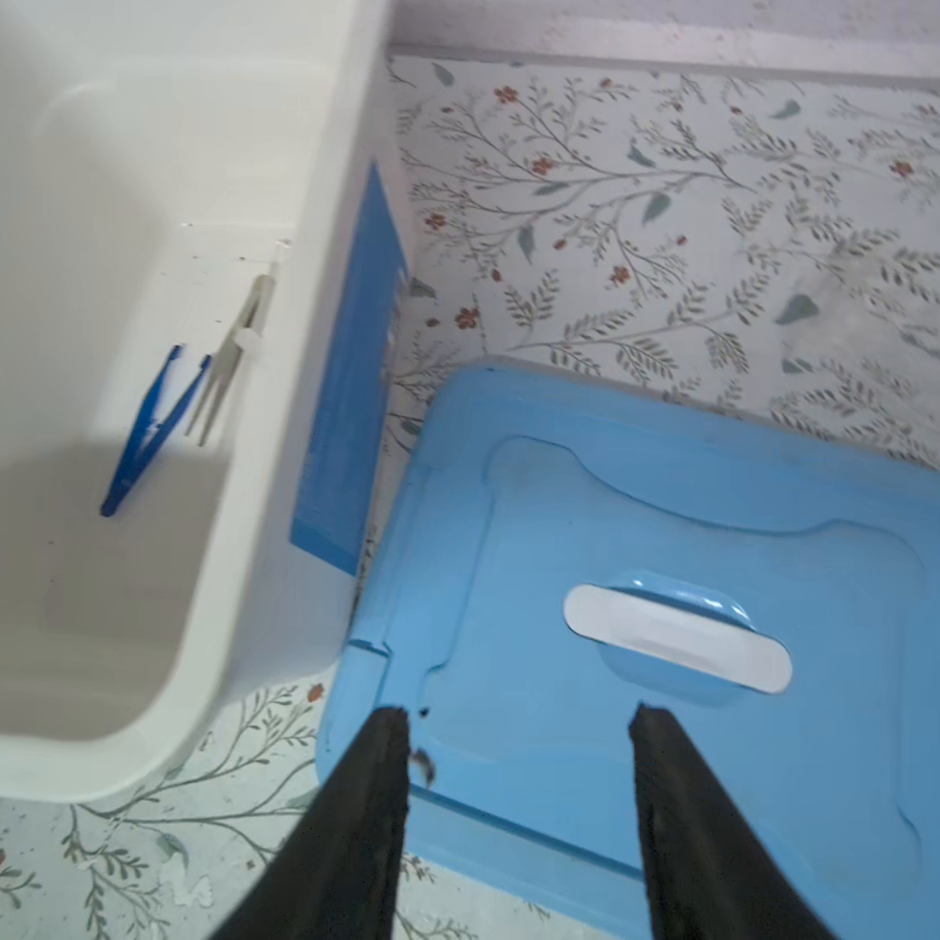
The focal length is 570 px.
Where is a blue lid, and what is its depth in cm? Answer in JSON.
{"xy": [568, 483], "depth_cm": 32.8}
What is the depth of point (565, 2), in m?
0.471
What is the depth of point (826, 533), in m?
0.313
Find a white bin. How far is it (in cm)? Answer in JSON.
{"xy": [92, 111], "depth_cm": 35.2}
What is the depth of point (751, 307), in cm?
37.9
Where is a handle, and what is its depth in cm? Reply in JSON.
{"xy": [643, 625], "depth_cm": 29.8}
